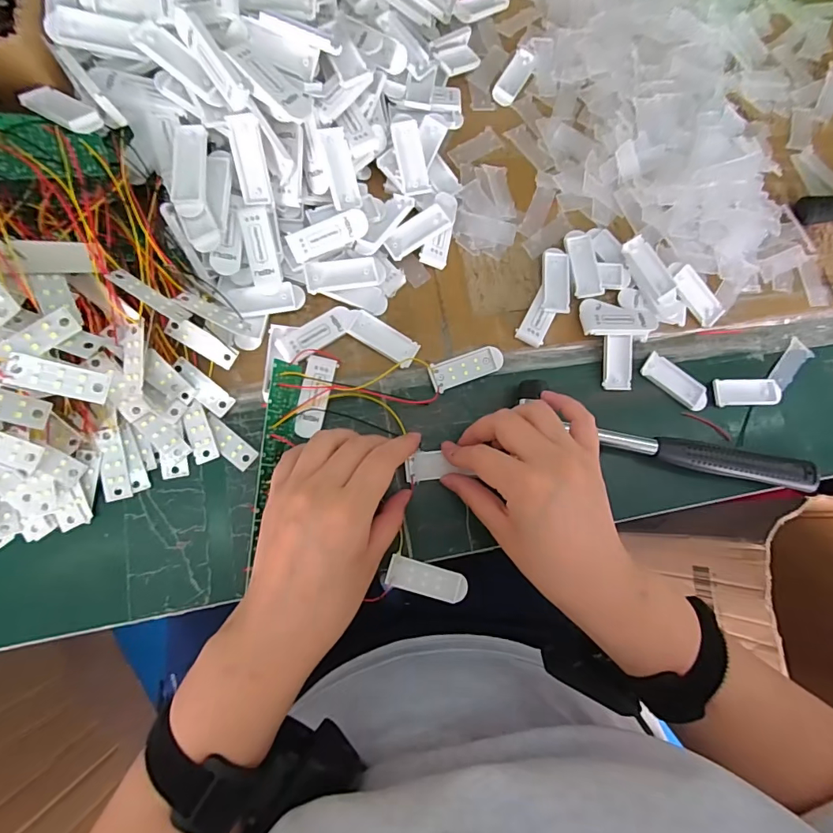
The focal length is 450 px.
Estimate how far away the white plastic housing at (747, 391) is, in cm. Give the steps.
Edges: (713, 393), (782, 392)
Actual size ≈ 5.6 cm
Size in pixels = √((782 - 713)² + (393 - 392)²) = 69 px
Distance = focal length · actual size / size in pixels = 450 · 5.6 / 69 = 36.5 cm
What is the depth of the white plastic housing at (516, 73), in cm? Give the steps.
Edges: (531, 51), (497, 104)
Actual size ≈ 5.5 cm
Size in pixels = √((531 - 497)² + (104 - 51)²) = 63 px
Distance = focal length · actual size / size in pixels = 450 · 5.5 / 63 = 39.3 cm
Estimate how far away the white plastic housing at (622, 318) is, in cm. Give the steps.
Edges: (579, 317), (656, 320)
Actual size ≈ 6.0 cm
Size in pixels = √((656 - 579)² + (320 - 317)²) = 77 px
Distance = focal length · actual size / size in pixels = 450 · 6.0 / 77 = 35.1 cm
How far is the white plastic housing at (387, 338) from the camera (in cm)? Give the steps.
Edges: (350, 319), (415, 359)
Actual size ≈ 5.5 cm
Size in pixels = √((415 - 350)² + (359 - 319)²) = 76 px
Distance = focal length · actual size / size in pixels = 450 · 5.5 / 76 = 32.6 cm
